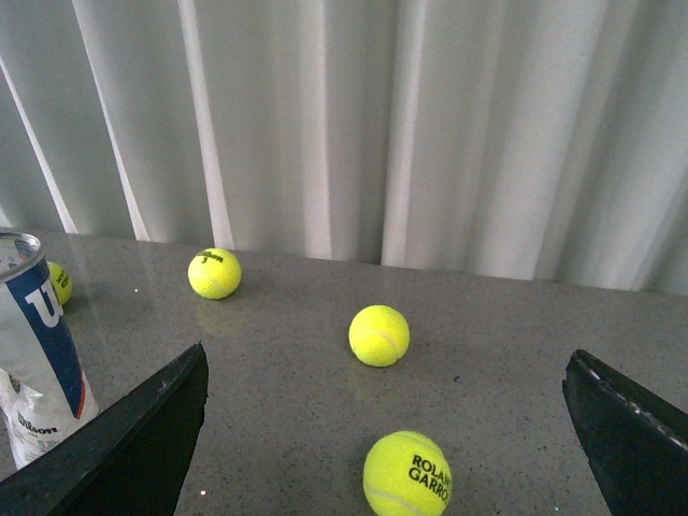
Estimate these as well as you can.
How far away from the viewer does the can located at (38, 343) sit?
Approx. 259 millimeters
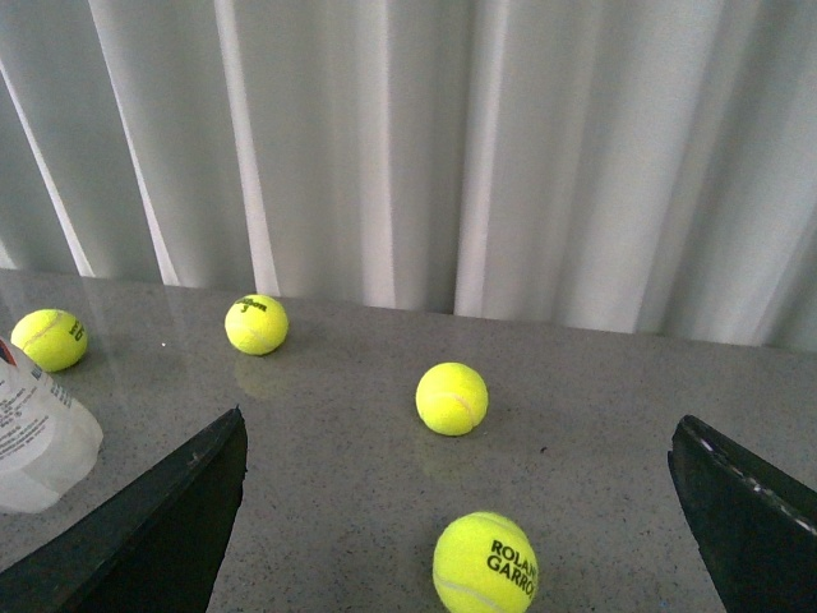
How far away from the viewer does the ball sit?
Approx. 316 millimeters
